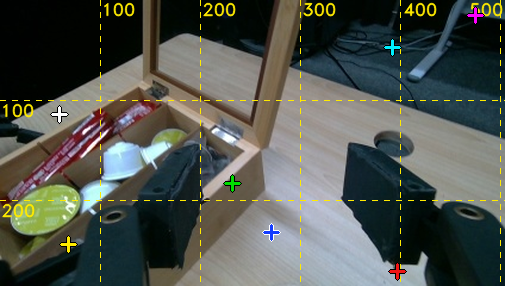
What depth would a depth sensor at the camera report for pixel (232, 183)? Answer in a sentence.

The estimated depth of pixel (232, 183) from the camera is 0.252 m.

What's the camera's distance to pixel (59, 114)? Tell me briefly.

Pixel (59, 114) lies at roughly 0.466 m from the camera.

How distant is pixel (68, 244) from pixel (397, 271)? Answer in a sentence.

Measured point to point, pixel (397, 271) and pixel (68, 244) are 0.302 m apart.

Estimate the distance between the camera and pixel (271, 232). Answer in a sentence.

The estimated depth of pixel (271, 232) from the camera is 0.280 m.

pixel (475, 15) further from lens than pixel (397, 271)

Yes

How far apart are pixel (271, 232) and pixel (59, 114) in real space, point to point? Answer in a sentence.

Pixel (59, 114) lies at a distance from pixel (271, 232) of about 0.439 m.

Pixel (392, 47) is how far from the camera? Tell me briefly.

From the lens, pixel (392, 47) is about 1.725 m away.

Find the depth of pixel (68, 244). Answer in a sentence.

The distance between the camera and pixel (68, 244) comes out to 0.228 m.

